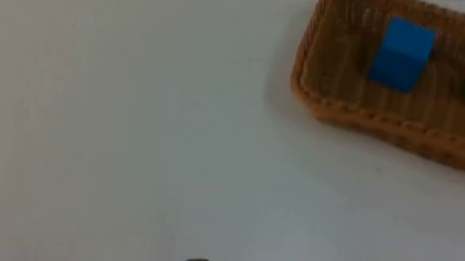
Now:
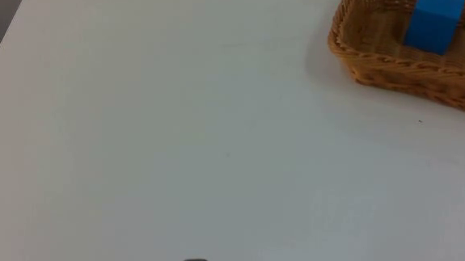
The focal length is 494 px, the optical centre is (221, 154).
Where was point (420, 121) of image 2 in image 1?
[378, 168]
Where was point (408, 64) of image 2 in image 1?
[372, 116]
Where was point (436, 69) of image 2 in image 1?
[399, 123]
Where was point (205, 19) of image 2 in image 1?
[159, 29]
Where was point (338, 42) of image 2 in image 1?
[301, 84]
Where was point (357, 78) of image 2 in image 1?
[317, 116]
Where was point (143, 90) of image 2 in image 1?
[87, 118]
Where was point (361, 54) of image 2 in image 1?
[324, 100]
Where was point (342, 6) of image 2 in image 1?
[306, 37]
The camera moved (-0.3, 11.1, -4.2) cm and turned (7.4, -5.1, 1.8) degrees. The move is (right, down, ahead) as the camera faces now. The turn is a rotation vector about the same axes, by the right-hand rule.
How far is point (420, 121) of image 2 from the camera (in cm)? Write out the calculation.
Match in image 1: (378, 168)
Lens distortion: small
Without the rotation = (378, 168) rotated by (-7.4, 5.1, -1.8) degrees = (432, 228)
Shift in y = 228 - 121 = 107 px
Pixels from centre = 228 - 154 = 74 px
Depth = (focal length * move down - pixels from centre * move ahead) / shift = (494 * 11.1 - 74 * (-4.2)) / 107 = (5483.4 - (-310.8)) / 107 = 5794.2 / 107 = 54.2 cm
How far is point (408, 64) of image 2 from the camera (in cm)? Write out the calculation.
Match in image 1: (372, 116)
Lens distortion: small
Without the rotation = (372, 116) rotated by (-7.4, 5.1, -1.8) degrees = (421, 174)
Shift in y = 174 - 64 = 110 px
Pixels from centre = 174 - 154 = 20 px
Depth = (focal length * move down - pixels from centre * move ahead) / shift = (494 * 11.1 - 20 * (-4.2)) / 110 = (5483.4 - (-84)) / 110 = 5567.4 / 110 = 50.6 cm
